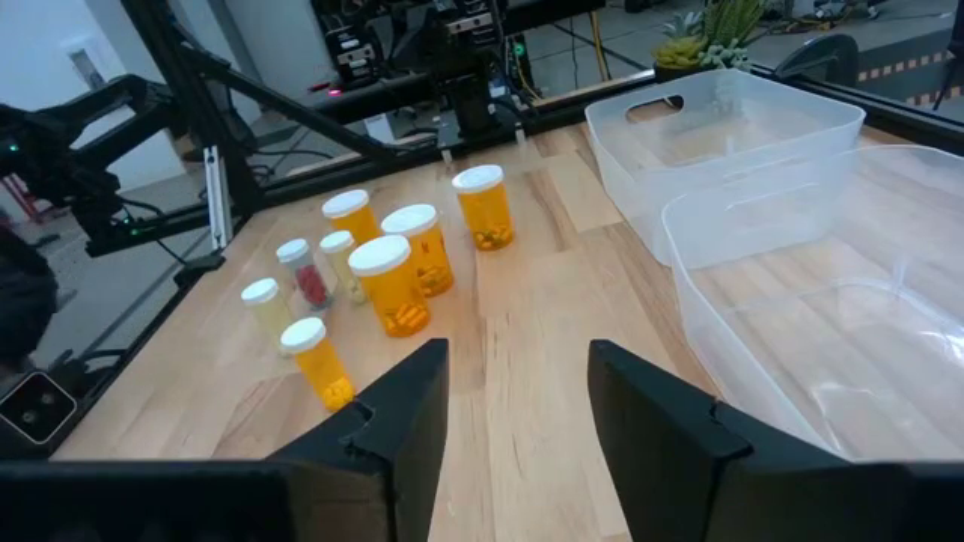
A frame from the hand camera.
Input: Please work out how wide the small medicine bottle located at <380, 261> is.
Output: 3.7 centimetres
Input: Give the true size of the small medicine bottle located at <380, 261> along its longest axis.
Output: Around 7.4 centimetres long.
Input: Camera distance of the small medicine bottle located at <380, 261>?
Output: It's about 34.3 centimetres away.
